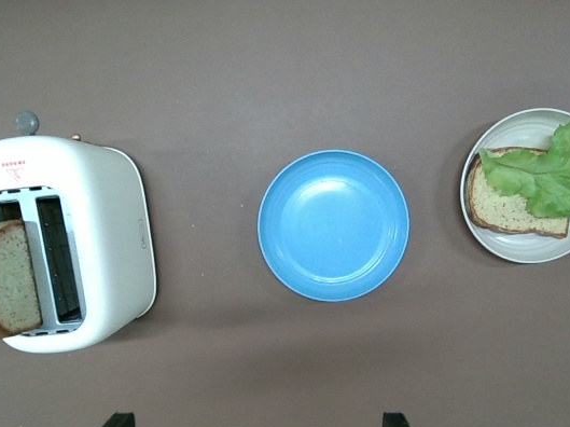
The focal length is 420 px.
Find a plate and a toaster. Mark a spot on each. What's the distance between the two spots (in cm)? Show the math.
Plate: pixel (334, 221), depth ≈ 56.5 cm
Toaster: pixel (75, 193), depth ≈ 41.0 cm
Gap across the image ≈ 27.3 cm
Depth gap = 56.5 - 41.0 = 15.5 cm
Total distance = sqrt(gap across the image^2 + depth gap^2) = sqrt(27.3^2 + 15.5^2) = 31.4 cm
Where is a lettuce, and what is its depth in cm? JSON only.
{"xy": [559, 180], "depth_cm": 53.5}
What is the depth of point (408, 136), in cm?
55.4
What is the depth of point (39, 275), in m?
0.425
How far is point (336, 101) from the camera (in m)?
0.548
